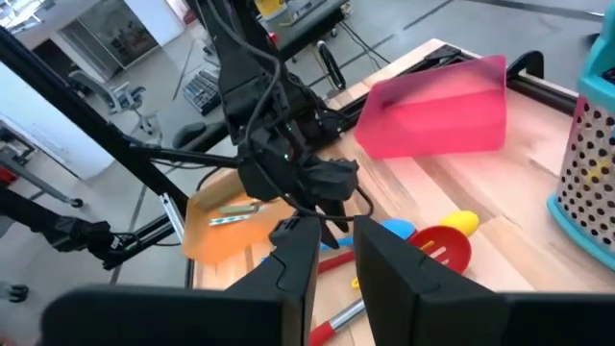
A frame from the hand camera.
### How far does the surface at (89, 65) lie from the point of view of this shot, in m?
5.214

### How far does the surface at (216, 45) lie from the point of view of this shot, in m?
0.428

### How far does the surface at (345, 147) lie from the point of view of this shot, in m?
0.712

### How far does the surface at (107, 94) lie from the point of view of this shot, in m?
4.350

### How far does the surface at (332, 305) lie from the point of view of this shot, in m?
0.458

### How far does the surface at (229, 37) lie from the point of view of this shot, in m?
0.422

